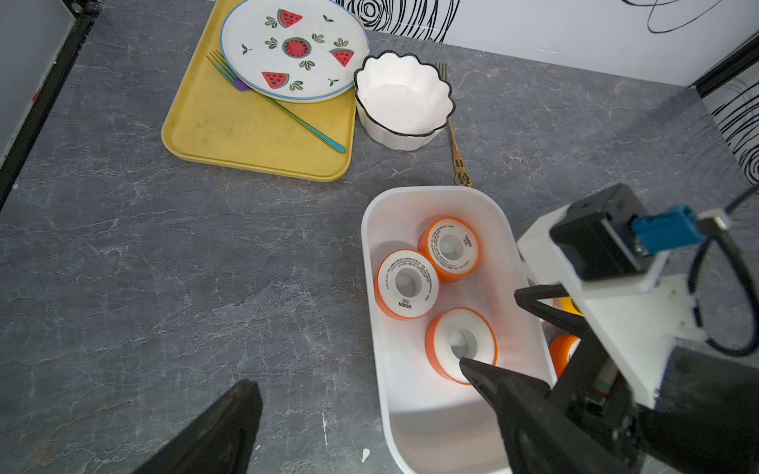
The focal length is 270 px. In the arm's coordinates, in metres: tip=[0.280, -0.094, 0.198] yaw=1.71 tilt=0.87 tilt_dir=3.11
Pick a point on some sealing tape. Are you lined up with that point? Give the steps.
Sealing tape: at (459, 336)
Spot straight below the gripper: (340, 367)
Gap right in the image ≈ 0.130 m
Gap up in the image ≈ 0.027 m
Image right, in the arm's axes = (cos(yaw), sin(yaw)) = (cos(1.71), sin(1.71)) = (-0.139, 0.990)
Image up, in the arm's axes = (-sin(yaw), cos(yaw)) = (-0.990, -0.139)
Move = gap right × image right + gap up × image up = 0.130 × (-0.139, 0.990) + 0.027 × (-0.990, -0.139) = (-0.045, 0.125) m
Target = tip + move = (0.280, -0.094) + (-0.045, 0.125) = (0.235, 0.031) m
Distance to move = √((-0.045)² + 0.125²) = 0.133 m
Lined up (within 0.02 m)? 0.133 ≥ 0.02, so no
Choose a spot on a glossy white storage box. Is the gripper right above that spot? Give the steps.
Glossy white storage box: at (438, 418)
Spot straight below the gripper: (340, 367)
Gap right in the image ≈ 0.101 m
Gap up in the image ≈ -0.046 m
Image right, in the arm's axes = (cos(yaw), sin(yaw)) = (cos(1.71), sin(1.71)) = (-0.139, 0.990)
Image up, in the arm's axes = (-sin(yaw), cos(yaw)) = (-0.990, -0.139)
Move = gap right × image right + gap up × image up = 0.101 × (-0.139, 0.990) + (-0.046) × (-0.990, -0.139) = (0.032, 0.106) m
Target = tip + move = (0.280, -0.094) + (0.032, 0.106) = (0.312, 0.012) m
Distance to move = √(0.032² + 0.106²) = 0.111 m
Lined up (within 0.02 m)? 0.111 ≥ 0.02, so no
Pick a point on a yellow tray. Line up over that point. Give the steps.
Yellow tray: at (225, 127)
Spot straight below the gripper: (340, 367)
Gap right in the image ≈ -0.159 m
Gap up in the image ≈ 0.265 m
Image right, in the arm's axes = (cos(yaw), sin(yaw)) = (cos(1.71), sin(1.71)) = (-0.139, 0.990)
Image up, in the arm's axes = (-sin(yaw), cos(yaw)) = (-0.990, -0.139)
Move = gap right × image right + gap up × image up = -0.159 × (-0.139, 0.990) + 0.265 × (-0.990, -0.139) = (-0.240, -0.194) m
Target = tip + move = (0.280, -0.094) + (-0.240, -0.194) = (0.040, -0.288) m
Distance to move = √((-0.240)² + (-0.194)²) = 0.309 m
Lined up to begin with (within 0.02 m)? 0.309 ≥ 0.02, so no
